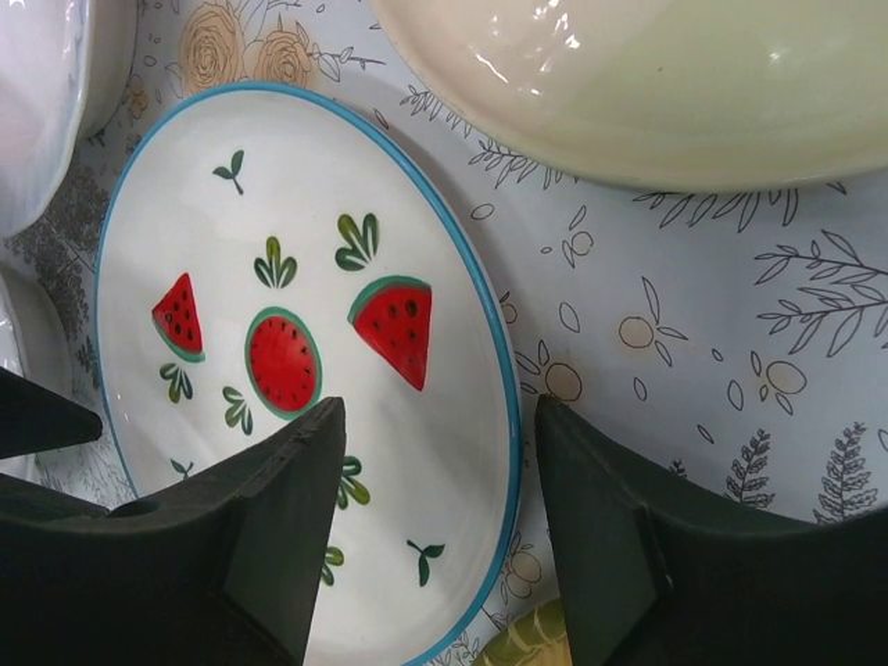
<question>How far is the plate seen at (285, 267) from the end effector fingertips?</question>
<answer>About 3.1 in.</answer>
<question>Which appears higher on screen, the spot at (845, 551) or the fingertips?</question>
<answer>The fingertips.</answer>
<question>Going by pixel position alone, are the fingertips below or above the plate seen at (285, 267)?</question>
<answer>Below.</answer>
